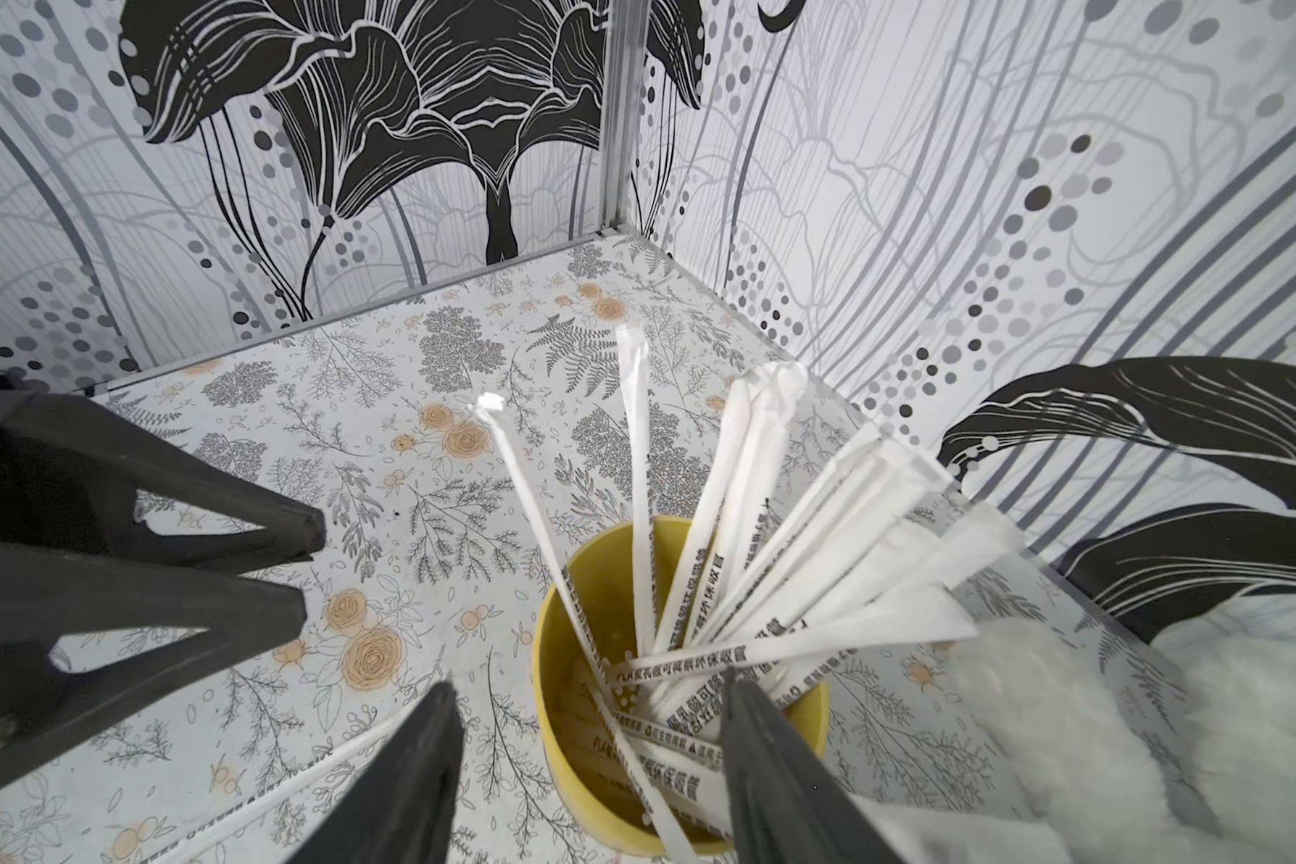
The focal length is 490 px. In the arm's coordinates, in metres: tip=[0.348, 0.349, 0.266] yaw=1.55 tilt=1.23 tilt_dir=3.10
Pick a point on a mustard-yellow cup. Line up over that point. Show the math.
Mustard-yellow cup: at (607, 814)
Where the gripper would land: (573, 798)
Error right in the picture ≈ 0.011 m
Error up in the picture ≈ -0.004 m
Picture right, in the arm's axes = (cos(yaw), sin(yaw)) = (cos(1.55), sin(1.55)) = (0.021, 1.000)
Picture up, in the arm's axes = (-sin(yaw), cos(yaw)) = (-1.000, 0.021)
Move = error right * picture right + error up * picture up = 0.011 * (0.021, 1.000) + (-0.004) * (-1.000, 0.021) = (0.004, 0.011) m
Goal = tip + move = (0.348, 0.349) + (0.004, 0.011) = (0.352, 0.360) m
Distance to move = sqrt(0.004^2 + 0.011^2) = 0.012 m
Lined up before the move (within 0.02 m)? 0.012 < 0.02, so yes
